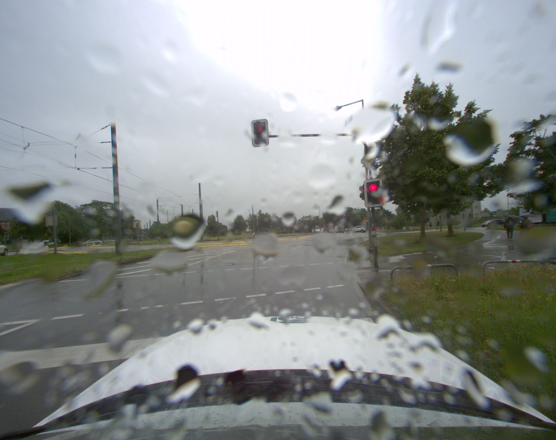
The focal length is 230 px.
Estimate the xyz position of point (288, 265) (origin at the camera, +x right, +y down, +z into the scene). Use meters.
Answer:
(0.45, 1.87, 9.57)

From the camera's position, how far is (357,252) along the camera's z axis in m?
12.3

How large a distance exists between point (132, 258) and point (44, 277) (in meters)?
3.79

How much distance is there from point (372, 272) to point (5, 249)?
3317cm

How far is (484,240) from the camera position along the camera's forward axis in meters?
16.3

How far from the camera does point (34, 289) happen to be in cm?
660

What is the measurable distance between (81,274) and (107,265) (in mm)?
1268

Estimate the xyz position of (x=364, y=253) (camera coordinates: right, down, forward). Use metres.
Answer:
(4.53, 1.76, 11.81)

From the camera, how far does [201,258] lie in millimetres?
12455

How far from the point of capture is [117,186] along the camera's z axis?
49.5 ft

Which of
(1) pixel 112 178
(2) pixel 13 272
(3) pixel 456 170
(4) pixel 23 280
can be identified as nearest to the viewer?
(4) pixel 23 280

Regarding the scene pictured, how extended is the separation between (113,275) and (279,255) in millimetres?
7546

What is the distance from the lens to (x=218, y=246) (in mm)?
21214

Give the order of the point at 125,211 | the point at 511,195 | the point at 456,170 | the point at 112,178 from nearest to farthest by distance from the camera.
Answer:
the point at 456,170 < the point at 112,178 < the point at 511,195 < the point at 125,211

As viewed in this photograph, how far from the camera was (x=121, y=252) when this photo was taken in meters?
15.0

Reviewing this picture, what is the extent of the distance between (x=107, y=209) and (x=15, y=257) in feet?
237

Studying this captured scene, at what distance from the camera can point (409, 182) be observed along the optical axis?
1436cm

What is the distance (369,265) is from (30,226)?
2893 inches

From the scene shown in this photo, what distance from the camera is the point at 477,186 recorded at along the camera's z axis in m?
20.2

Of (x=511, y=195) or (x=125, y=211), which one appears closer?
(x=511, y=195)

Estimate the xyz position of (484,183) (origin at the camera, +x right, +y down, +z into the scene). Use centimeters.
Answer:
(1989, -343, 2171)

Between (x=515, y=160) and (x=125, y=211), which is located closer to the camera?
(x=515, y=160)
